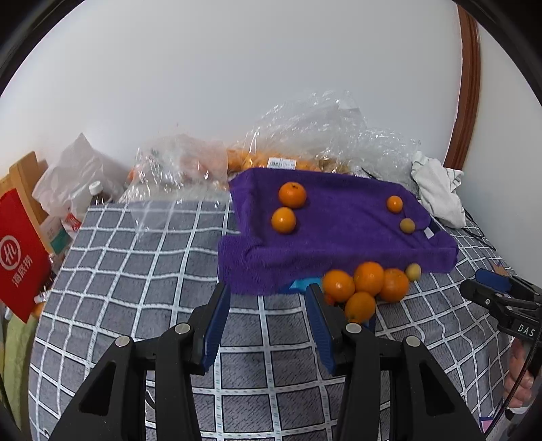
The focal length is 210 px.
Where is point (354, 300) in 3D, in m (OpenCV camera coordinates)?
(0.084, 0.063, 0.181)

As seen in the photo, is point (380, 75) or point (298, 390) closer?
point (298, 390)

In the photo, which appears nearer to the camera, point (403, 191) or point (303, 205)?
point (303, 205)

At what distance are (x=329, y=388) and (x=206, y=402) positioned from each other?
99mm

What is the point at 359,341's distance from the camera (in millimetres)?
63

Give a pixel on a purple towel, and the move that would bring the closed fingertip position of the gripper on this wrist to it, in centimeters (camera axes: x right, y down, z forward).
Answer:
(339, 234), offset (10.2, -3.6, 15.3)

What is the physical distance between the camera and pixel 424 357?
48 mm

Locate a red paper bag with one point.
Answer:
(19, 251)

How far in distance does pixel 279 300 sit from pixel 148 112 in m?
0.501

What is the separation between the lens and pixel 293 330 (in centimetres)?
17.8

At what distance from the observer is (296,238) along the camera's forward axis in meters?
0.270

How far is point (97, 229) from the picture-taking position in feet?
0.801

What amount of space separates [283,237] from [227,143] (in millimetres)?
306

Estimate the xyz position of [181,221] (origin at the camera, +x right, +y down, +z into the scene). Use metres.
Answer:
(-0.123, -0.020, 0.281)

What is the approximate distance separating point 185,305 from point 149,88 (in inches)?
19.06

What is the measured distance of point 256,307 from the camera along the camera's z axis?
19.5 centimetres

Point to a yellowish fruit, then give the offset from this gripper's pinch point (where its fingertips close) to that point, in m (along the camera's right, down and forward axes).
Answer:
(407, 225), offset (0.233, -0.052, 0.160)

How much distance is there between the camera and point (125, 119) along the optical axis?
37.5cm

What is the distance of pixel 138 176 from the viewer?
0.282 meters

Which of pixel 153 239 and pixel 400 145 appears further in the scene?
pixel 400 145
